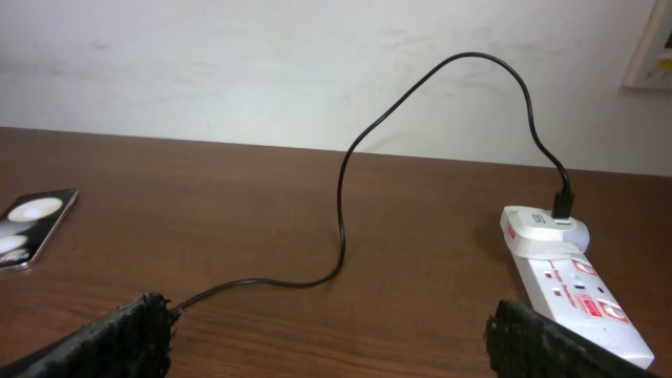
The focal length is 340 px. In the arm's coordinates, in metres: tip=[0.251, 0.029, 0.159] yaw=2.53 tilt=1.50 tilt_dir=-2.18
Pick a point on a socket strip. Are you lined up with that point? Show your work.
Socket strip: pixel (572, 284)
Going straight down, the gripper lands: below the image
Offset right in the image ≈ 0.215 m
Offset up in the image ≈ 0.163 m
Image right, in the arm's axes = (cos(yaw), sin(yaw)) = (cos(2.53), sin(2.53)) = (-0.819, 0.574)
Image up, in the arm's axes = (-sin(yaw), cos(yaw)) = (-0.574, -0.819)
Move = offset right × image right + offset up × image up = 0.215 × (-0.819, 0.574) + 0.163 × (-0.574, -0.819) = (-0.270, -0.010) m
Target = tip + move = (0.251, 0.029) + (-0.270, -0.010) = (-0.019, 0.019) m
Distance to move = √((-0.270)² + (-0.010)²) = 0.270 m
Lined up (within 0.02 m)? 0.270 ≥ 0.02, so no
